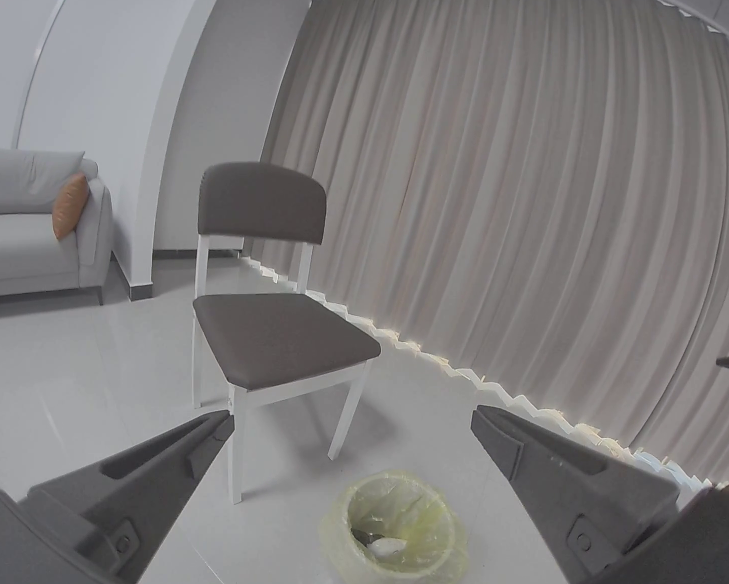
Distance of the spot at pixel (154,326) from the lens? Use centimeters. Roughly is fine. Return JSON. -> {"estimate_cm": 104}
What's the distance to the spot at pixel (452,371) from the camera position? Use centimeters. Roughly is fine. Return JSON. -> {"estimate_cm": 154}
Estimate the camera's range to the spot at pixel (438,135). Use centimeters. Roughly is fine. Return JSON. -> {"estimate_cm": 144}
